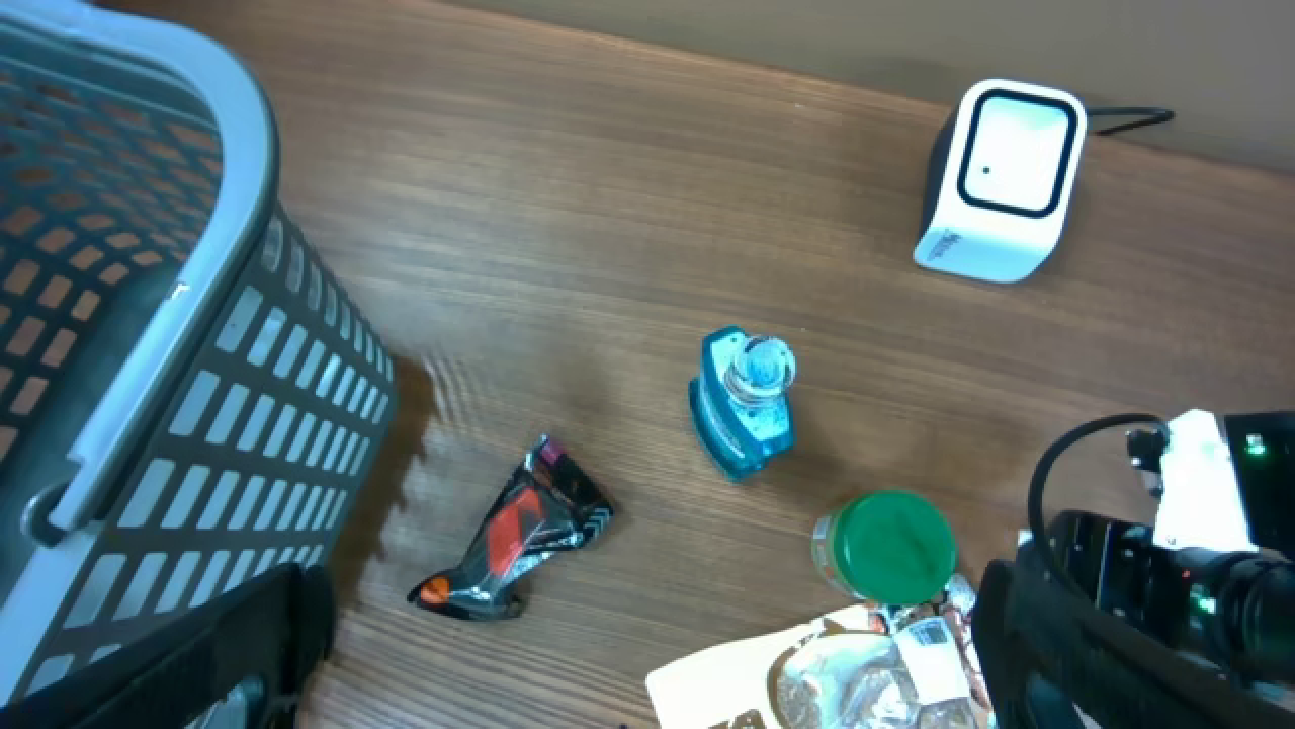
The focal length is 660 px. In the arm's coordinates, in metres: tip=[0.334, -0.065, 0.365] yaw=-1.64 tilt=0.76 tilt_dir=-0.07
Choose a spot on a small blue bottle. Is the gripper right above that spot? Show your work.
Small blue bottle: pixel (739, 403)
Where the gripper would land: (648, 578)
Error right in the image: about 0.047 m
Error up in the image: about 0.087 m
Image right, in the arm's axes = (cos(yaw), sin(yaw)) = (cos(-1.64), sin(-1.64)) = (-0.069, -0.998)
Image up, in the arm's axes = (-sin(yaw), cos(yaw)) = (0.998, -0.069)
Move = error right * image right + error up * image up = 0.047 * (-0.069, -0.998) + 0.087 * (0.998, -0.069) = (0.084, -0.053) m
Goal = tip + move = (0.334, -0.065) + (0.084, -0.053) = (0.418, -0.118) m
Distance to move = sqrt(0.084^2 + (-0.053)^2) = 0.099 m
Lined up (within 0.02 m)? 0.099 >= 0.02, so no
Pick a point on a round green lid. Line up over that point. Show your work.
Round green lid: pixel (893, 543)
Where the gripper would land: (648, 578)
Error right in the image: about 0.143 m
Error up in the image: about 0.020 m
Image right, in the arm's axes = (cos(yaw), sin(yaw)) = (cos(-1.64), sin(-1.64)) = (-0.069, -0.998)
Image up, in the arm's axes = (-sin(yaw), cos(yaw)) = (0.998, -0.069)
Move = error right * image right + error up * image up = 0.143 * (-0.069, -0.998) + 0.020 * (0.998, -0.069) = (0.010, -0.144) m
Goal = tip + move = (0.334, -0.065) + (0.010, -0.144) = (0.344, -0.209) m
Distance to move = sqrt(0.010^2 + (-0.144)^2) = 0.144 m
Lined up before moving (within 0.02 m)? 0.144 >= 0.02, so no
